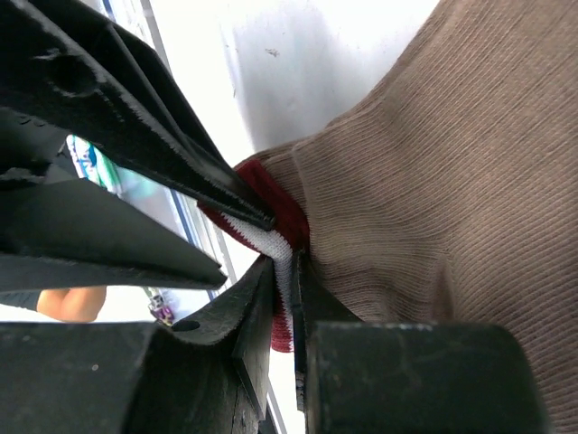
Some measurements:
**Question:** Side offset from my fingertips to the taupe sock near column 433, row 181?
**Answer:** For the taupe sock near column 433, row 181: 4.0 cm to the right.

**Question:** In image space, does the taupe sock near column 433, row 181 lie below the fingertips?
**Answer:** No.

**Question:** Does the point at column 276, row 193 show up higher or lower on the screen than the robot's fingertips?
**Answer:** In the picture, the point at column 276, row 193 appears higher than the robot's fingertips.

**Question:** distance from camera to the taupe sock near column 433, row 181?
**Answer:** It's 9.0 cm away.

